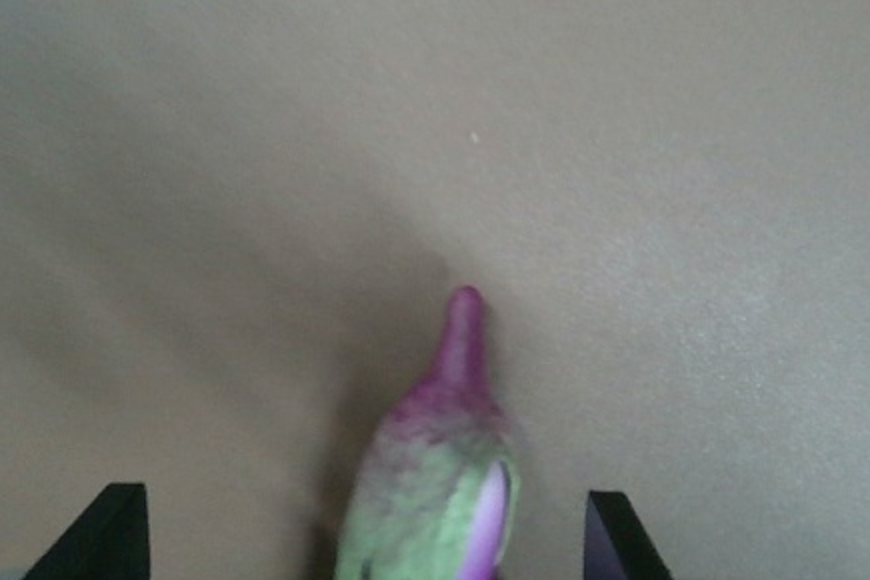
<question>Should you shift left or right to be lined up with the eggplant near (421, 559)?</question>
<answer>Right</answer>
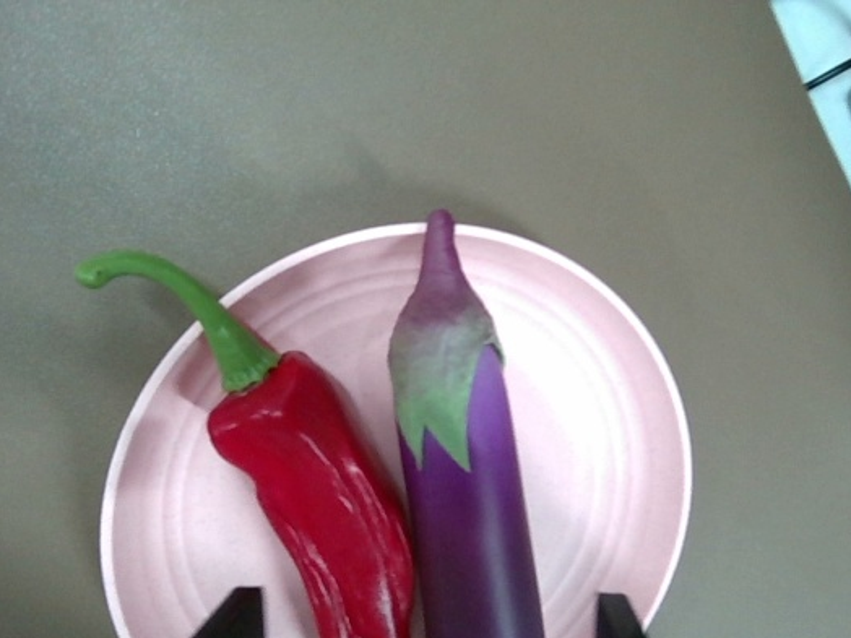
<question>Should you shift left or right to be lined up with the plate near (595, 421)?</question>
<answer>Right</answer>
